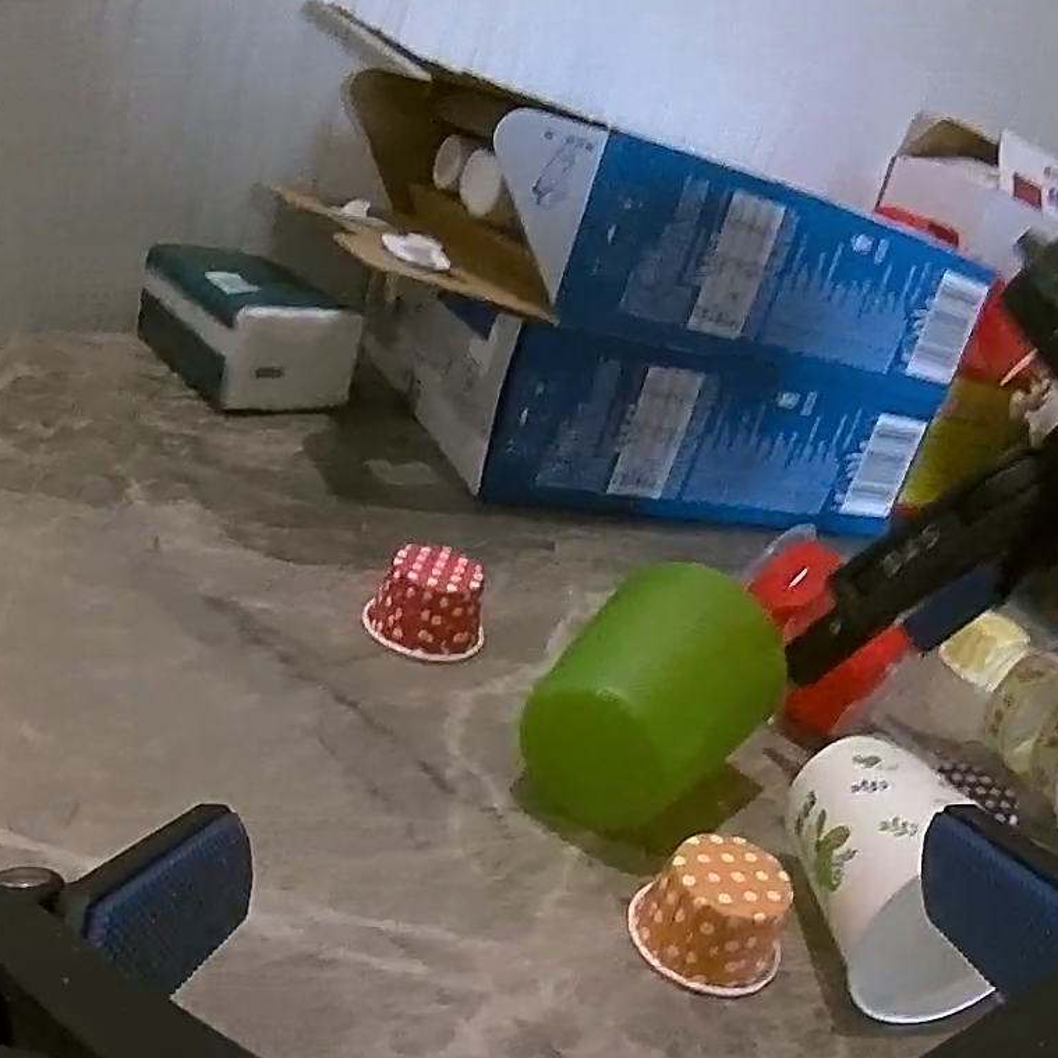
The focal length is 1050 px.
If the green cup at x=672, y=672 and the white paper cup at x=866, y=798 traded places, would the white paper cup at x=866, y=798 end up to the left or right of the green cup at x=672, y=672?
left
Would moving the white paper cup at x=866, y=798 a bit to the right, as the camera sees it, bring it sideways closer to the green cup at x=672, y=672?
no
